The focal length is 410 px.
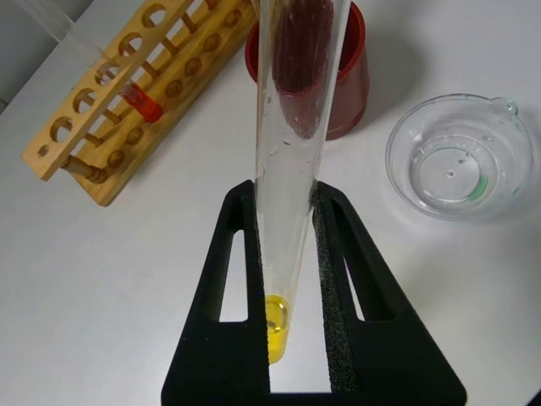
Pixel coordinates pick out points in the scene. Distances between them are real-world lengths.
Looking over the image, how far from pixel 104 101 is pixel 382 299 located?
301 millimetres

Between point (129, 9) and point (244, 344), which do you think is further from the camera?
point (129, 9)

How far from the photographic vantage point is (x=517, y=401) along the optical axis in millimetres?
263

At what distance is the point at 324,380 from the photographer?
30.1 centimetres

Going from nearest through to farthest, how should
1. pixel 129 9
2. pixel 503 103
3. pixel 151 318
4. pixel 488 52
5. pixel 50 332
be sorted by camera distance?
pixel 503 103 → pixel 488 52 → pixel 151 318 → pixel 50 332 → pixel 129 9

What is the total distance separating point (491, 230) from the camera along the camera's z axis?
11.57 inches

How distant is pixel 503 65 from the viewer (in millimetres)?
321

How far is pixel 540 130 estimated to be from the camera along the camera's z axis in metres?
0.300

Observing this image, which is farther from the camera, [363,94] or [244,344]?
[363,94]

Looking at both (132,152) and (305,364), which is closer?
(305,364)

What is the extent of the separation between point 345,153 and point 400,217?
6.9cm

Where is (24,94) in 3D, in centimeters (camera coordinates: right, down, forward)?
(-30.1, -13.3, 48.6)

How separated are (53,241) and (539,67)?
0.460 metres

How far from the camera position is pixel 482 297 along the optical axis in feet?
0.932

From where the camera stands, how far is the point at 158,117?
391 mm

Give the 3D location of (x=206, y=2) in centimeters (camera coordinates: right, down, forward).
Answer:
(-6.5, -20.1, 41.1)

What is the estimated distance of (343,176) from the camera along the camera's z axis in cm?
33.7

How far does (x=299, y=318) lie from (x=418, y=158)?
0.155 metres

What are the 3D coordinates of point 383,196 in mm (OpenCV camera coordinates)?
(88, -5, 324)

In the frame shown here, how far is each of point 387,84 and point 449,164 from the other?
0.086m

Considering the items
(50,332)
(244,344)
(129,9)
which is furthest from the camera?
(129,9)

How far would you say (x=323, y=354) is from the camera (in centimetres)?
30.6

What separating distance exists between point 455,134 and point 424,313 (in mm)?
137
